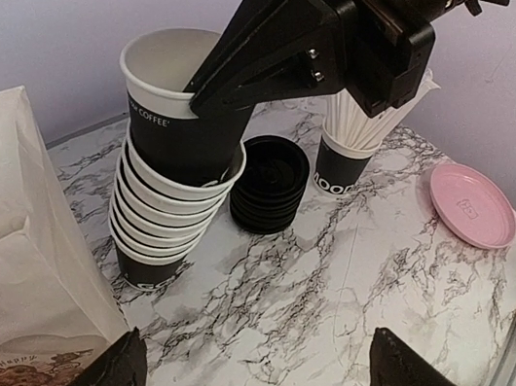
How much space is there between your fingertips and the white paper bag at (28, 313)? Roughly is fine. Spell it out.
Ninety-nine millimetres.
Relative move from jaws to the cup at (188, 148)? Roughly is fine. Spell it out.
Thirty-eight millimetres left; twenty-eight millimetres up; one hundred ten millimetres forward.
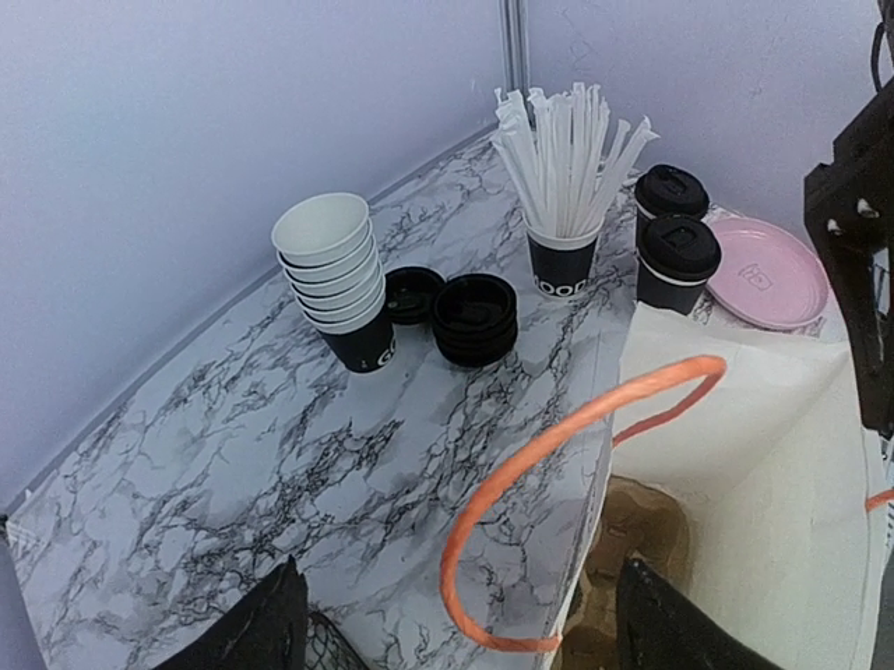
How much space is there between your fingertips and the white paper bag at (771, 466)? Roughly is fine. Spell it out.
Two hundred fifty-six millimetres.
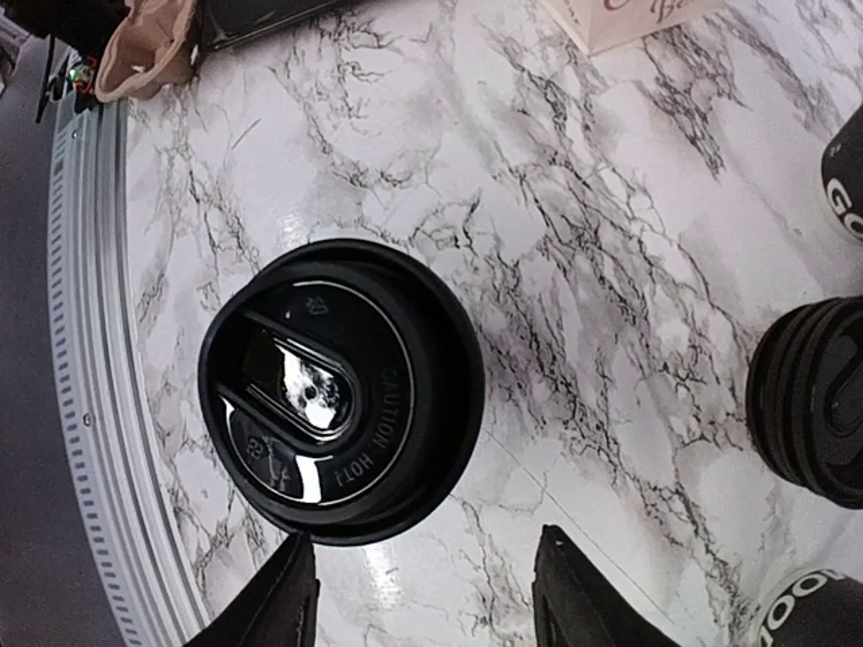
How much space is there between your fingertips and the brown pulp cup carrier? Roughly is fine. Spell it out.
Four hundred thirty-nine millimetres.
